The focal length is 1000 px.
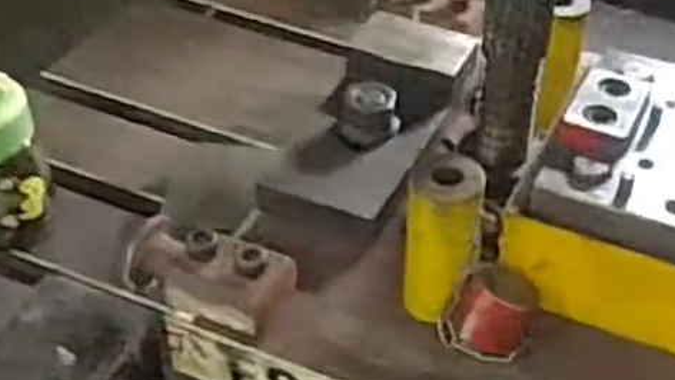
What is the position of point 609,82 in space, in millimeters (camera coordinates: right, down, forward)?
(162, -65, 588)

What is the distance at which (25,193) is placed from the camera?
30.94 inches

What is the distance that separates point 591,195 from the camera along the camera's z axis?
52.6 cm

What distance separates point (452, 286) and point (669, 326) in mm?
125

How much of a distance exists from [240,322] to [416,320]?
0.103m

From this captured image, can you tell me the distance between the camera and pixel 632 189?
1.728ft

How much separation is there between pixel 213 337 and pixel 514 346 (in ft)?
0.556

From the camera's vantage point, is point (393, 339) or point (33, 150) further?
point (33, 150)

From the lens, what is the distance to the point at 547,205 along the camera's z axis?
536 mm

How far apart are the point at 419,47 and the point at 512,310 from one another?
23.6 centimetres

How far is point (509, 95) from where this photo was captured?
59.0cm

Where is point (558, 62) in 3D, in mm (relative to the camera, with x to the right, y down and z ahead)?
(149, -86, 667)

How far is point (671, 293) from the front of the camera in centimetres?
53.9

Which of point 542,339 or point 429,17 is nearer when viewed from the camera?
point 542,339

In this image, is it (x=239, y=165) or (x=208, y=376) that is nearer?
(x=208, y=376)

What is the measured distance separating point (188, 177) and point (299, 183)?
0.190 m

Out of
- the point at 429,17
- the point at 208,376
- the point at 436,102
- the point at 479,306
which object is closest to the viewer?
the point at 479,306

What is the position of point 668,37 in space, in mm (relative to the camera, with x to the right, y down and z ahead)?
(498, -231, 1476)

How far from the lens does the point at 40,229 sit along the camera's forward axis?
0.812 metres

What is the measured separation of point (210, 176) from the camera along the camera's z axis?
0.812 meters

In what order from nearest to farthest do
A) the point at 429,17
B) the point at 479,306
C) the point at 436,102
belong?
the point at 479,306 → the point at 436,102 → the point at 429,17

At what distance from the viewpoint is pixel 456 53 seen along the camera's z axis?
0.693 m

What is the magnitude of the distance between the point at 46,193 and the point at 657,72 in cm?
47.3
